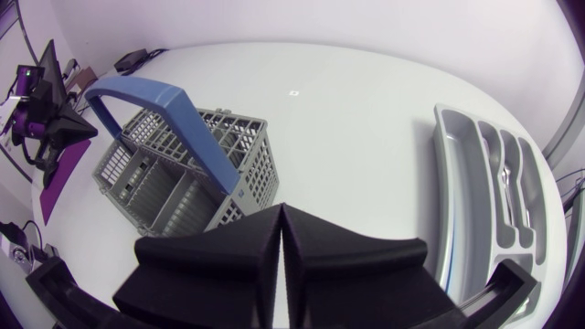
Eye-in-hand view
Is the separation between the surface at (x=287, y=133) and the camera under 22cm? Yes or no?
No
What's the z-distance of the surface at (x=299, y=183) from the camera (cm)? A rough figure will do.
29
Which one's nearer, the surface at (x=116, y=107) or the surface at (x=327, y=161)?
surface at (x=327, y=161)
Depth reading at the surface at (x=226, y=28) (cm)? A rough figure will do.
63
